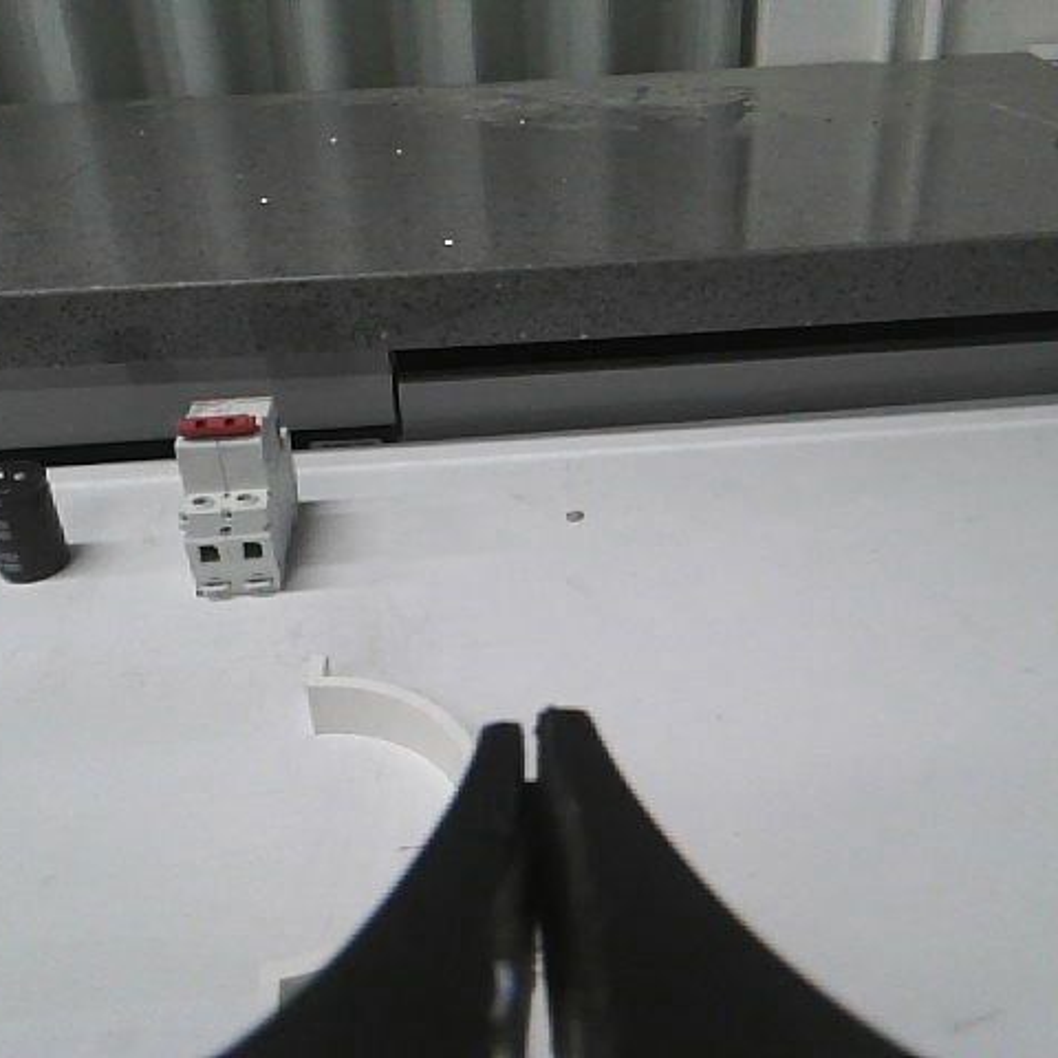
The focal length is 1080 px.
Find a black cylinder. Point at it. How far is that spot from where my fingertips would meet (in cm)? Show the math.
Where the fingertips would meet: at (551, 801), depth ≈ 11.7 cm
Black cylinder: at (9, 494), depth ≈ 46.0 cm
Forward = object depth − fingertip depth = 46.0 − 11.7 = 34.3 cm
Right of the fingertips ≈ -21.9 cm
Down from the fingertips ≈ -3.6 cm
Total distance = √(forward² + right² + down²) = √(34.3² + (-21.9)² + (-3.6)²) = 40.9 cm
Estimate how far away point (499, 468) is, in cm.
55.5
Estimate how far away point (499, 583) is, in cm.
46.4
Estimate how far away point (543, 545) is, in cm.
49.0
